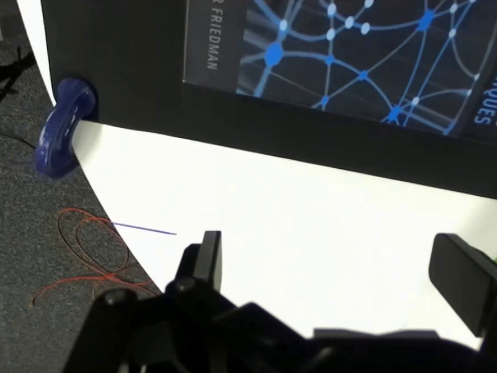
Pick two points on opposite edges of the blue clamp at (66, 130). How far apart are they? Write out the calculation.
Real span ≈ 8.7 cm
Endpoints: (50, 177), (84, 80)
Span in the image = sqrt((84 - 50)^2 + (177 - 80)^2) = 103 px
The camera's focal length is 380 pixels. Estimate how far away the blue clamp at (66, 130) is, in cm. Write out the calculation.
Depth = focal length * real span / span in the image = 380 * 8.7 / 103 = 32.1 cm
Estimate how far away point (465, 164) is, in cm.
28.7
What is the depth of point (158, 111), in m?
0.301
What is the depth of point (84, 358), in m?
0.084
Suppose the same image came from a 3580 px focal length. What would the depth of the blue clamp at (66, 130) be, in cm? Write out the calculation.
Depth = focal length * real span / span in the image = 3580 * 8.7 / 103 = 302.4 cm
